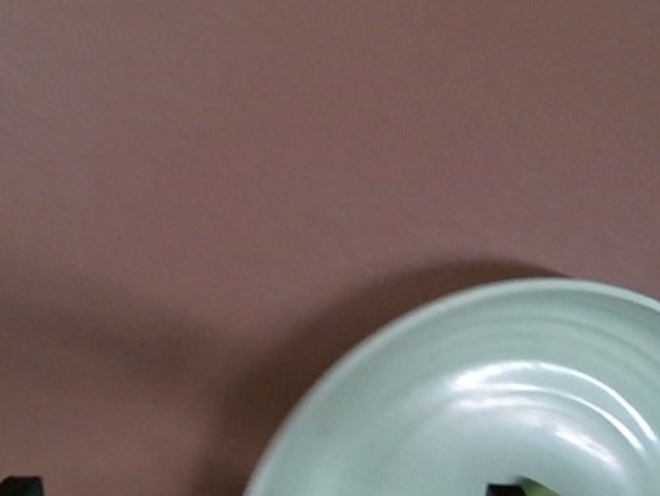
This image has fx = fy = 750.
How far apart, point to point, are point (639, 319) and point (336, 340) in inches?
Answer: 3.8
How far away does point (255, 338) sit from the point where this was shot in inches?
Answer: 9.5
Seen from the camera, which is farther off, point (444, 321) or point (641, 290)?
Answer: point (641, 290)
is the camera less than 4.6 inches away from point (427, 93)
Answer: No
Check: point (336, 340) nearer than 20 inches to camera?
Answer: Yes
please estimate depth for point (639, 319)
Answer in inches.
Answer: 9.5
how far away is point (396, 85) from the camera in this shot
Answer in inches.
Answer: 9.7
